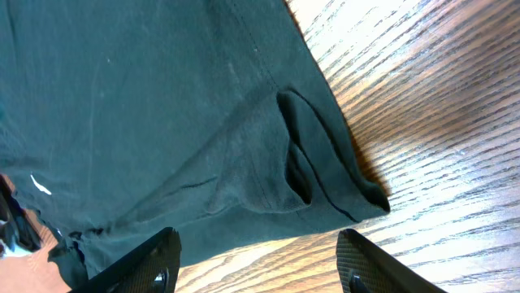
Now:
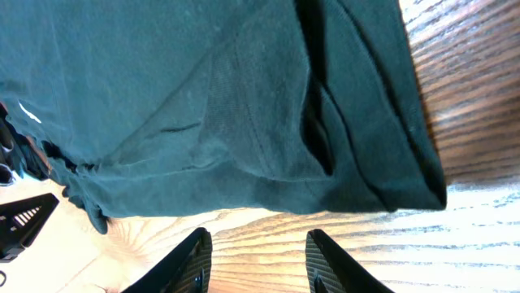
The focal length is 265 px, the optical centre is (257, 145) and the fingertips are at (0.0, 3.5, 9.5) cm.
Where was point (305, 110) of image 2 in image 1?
[288, 162]
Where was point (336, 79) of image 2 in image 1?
[306, 141]
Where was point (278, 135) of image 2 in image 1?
[273, 180]
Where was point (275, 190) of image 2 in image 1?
[276, 222]
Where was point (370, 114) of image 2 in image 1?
[327, 162]
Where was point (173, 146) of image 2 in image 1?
[191, 199]
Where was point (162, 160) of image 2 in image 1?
[179, 213]
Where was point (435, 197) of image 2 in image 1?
[379, 207]
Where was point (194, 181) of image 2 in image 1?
[206, 228]
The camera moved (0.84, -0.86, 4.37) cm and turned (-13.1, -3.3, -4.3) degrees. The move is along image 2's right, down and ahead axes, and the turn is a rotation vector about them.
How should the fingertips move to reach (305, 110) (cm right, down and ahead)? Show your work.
In image 1: (288, 162)
Lens distortion: small
With the camera's turn undone = (288, 162) rotated by (13.1, 3.3, 4.3) degrees = (305, 104)
Parallax in y = 104 − 110 = -6 px, too small to triangulate
Estimated depth ≈ 8.8 cm
Right of the camera = (x − centre x) × depth / focal length = (305 − 257) × 8.8 / 265 = 1.6 cm
Down from the camera = (y − centre y) × depth / focal length = (110 − 145) × 8.8 / 265 = -1.2 cm
Offset = (right, down, depth) − fingertips = (1.6, -1.2, 8.8) − (0.0, 3.5, 9.5) = (1.6, -4.7, -0.7) cm
Would closing now pinch that exact spot? no
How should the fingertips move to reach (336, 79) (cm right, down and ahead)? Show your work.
In image 1: (306, 141)
Lens distortion: small
With the camera's turn undone = (306, 141) rotated by (13.1, 3.3, 4.3) degrees = (326, 83)
Parallax in x = 326 − 336 = -10 px
Pixels from centre = 326 − 257 = 69 px
Depth = (focal length × move right − pixels from centre × move ahead) / parallax = (265 × 0.84 − 69 × 4.37) / (-10) = (222.6 − 301.53) / (-10) = -78.93 / (-10) = 7.9 cm
Right of the camera = (x − centre x) × depth / focal length = (336 − 257) × 7.9 / 265 = 2.4 cm
Down from the camera = (y − centre y) × depth / focal length = (79 − 145) × 7.9 / 265 = -2.0 cm
Offset = (right, down, depth) − fingertips = (2.4, -2.0, 7.9) − (0.0, 3.5, 9.5) = (2.4, -5.5, -1.6) cm
Would closing now pinch that exact spot? no
